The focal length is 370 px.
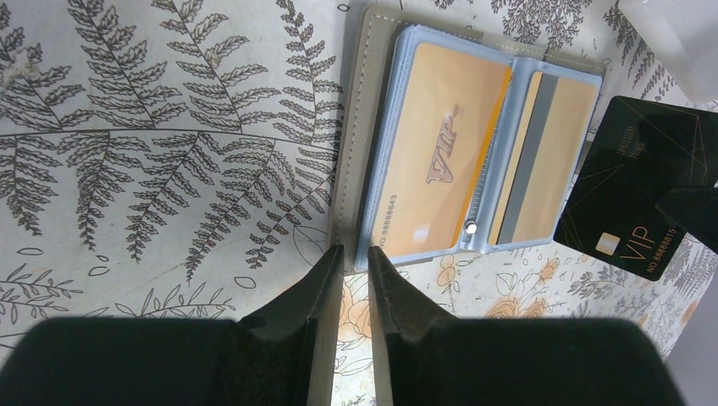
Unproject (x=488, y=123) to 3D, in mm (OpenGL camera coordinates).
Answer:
(55, 36, -155)

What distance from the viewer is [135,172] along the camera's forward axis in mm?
106

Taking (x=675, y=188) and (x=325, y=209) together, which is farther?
(x=675, y=188)

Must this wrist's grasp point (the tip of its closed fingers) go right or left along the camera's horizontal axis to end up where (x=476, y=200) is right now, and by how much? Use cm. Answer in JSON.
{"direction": "right", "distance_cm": 5.7}

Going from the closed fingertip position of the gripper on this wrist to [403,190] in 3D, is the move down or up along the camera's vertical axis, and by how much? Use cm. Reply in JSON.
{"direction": "up", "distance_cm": 2.5}

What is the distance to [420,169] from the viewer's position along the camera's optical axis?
0.146 meters

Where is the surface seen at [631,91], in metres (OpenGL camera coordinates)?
(0.173, 0.074, -0.230)

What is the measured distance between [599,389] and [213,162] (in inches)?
4.44

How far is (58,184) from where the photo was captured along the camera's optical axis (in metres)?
0.097

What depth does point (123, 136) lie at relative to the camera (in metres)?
0.101

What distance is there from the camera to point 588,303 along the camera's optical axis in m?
0.312

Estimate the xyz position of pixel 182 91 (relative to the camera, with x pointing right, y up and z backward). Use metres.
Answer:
(-0.052, 0.033, -0.105)

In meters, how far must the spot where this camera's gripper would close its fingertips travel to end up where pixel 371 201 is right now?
0.023

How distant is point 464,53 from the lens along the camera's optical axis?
0.437 ft

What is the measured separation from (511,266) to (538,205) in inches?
1.94

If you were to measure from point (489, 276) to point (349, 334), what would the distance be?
97 millimetres

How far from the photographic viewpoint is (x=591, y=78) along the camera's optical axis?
180mm

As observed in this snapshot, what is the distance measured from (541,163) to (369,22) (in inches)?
4.51

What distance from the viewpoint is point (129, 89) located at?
0.098m

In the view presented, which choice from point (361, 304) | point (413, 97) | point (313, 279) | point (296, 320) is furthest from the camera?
point (361, 304)

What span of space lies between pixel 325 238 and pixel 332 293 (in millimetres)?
47

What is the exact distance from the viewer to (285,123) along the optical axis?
12.3cm

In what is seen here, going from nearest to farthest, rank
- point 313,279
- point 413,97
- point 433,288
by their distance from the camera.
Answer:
point 313,279, point 413,97, point 433,288

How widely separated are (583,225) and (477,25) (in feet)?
0.416

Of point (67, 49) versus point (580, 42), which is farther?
point (580, 42)

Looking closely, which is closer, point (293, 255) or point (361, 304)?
point (293, 255)

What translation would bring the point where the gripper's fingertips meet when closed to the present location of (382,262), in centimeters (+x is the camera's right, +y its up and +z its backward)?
(0.9, 0.0, 2.8)
